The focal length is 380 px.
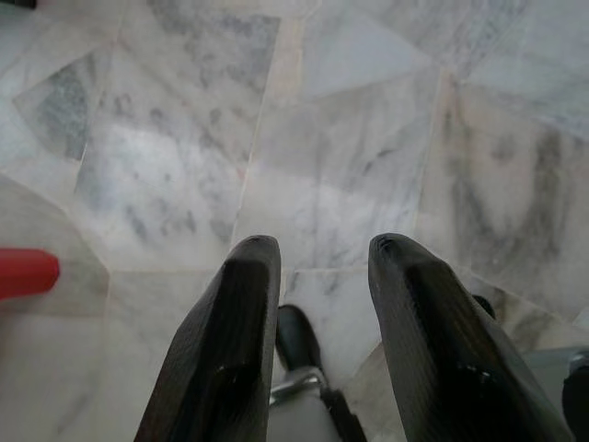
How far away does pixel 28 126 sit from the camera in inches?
29.04

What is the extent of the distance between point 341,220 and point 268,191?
0.476 ft

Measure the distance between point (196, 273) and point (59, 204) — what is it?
0.303m

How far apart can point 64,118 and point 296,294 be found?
0.573 meters

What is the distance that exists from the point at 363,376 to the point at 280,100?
52.5cm

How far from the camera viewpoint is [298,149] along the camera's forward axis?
69.9 cm

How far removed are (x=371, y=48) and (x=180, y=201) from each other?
470mm

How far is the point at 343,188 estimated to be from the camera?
0.688m

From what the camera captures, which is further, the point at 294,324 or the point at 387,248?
the point at 294,324

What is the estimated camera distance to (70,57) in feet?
2.473

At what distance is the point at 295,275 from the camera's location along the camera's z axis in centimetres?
67.2

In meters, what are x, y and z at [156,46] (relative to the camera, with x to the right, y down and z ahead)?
(-0.282, -0.350, 0.742)

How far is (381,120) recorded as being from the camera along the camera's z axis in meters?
0.702

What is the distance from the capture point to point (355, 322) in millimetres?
661

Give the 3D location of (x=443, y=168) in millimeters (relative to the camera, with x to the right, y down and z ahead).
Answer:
(269, -97, 689)

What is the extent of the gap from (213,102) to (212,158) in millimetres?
111

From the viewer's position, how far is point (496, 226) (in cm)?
67.7

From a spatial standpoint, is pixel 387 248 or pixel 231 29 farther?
pixel 231 29

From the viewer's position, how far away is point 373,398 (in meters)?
0.647

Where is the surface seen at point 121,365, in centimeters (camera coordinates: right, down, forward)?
(-32.1, 26.3, 67.9)

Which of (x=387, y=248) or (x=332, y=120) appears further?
(x=332, y=120)
